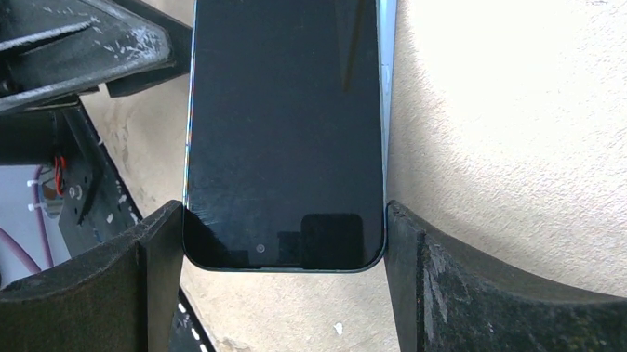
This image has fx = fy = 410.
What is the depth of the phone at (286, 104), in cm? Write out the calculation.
True span ≈ 6.8 cm
Opposite edges: (190, 104), (380, 104)
Span in the image = 380 − 190 = 190 px
Depth = focal length × true span ÷ span in the image = 410 × 6.8 ÷ 190 = 14.7 cm
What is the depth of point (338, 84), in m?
0.143
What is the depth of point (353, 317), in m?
0.183
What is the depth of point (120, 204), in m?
0.335
